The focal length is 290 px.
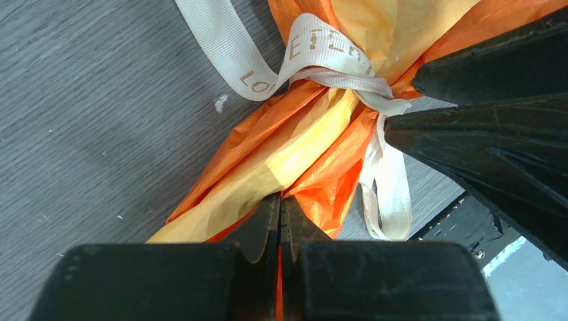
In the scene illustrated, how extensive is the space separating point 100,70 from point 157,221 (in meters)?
0.084

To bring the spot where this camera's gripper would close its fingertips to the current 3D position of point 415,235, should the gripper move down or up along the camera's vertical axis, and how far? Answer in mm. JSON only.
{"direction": "down", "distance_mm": 49}

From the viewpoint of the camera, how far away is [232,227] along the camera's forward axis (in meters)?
0.124

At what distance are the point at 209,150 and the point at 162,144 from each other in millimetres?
25

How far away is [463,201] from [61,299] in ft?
1.002

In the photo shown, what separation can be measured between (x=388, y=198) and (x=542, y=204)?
0.127 metres

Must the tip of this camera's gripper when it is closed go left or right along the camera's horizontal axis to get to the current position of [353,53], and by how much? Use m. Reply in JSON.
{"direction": "right", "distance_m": 0.030}

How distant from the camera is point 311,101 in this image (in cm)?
13.0

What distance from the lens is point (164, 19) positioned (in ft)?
0.444

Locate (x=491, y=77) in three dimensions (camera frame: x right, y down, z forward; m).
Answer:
(0.074, -0.030, 0.102)

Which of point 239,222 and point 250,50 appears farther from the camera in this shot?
point 250,50

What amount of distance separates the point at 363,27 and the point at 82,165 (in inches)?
5.76

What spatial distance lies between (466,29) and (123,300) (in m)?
0.165

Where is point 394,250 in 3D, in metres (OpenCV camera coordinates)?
(0.013, 0.010, 0.034)

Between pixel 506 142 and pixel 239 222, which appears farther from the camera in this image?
pixel 239 222

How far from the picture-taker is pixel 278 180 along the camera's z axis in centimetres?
12.6

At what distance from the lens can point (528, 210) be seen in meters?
0.095

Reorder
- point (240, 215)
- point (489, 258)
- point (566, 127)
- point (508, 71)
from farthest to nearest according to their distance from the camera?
point (489, 258), point (240, 215), point (508, 71), point (566, 127)

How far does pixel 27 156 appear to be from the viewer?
5.22 inches

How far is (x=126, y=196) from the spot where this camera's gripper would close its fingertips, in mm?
82

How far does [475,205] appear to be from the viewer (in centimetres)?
27.6

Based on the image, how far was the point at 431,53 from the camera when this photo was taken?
0.131m

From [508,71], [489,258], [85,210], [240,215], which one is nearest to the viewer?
[508,71]

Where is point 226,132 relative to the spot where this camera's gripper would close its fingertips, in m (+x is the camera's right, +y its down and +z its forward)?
(-0.029, -0.034, 0.015)

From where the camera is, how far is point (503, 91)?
105 mm

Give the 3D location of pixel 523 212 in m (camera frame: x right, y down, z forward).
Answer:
(0.080, 0.017, 0.096)

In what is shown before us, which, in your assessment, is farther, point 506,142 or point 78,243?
point 78,243
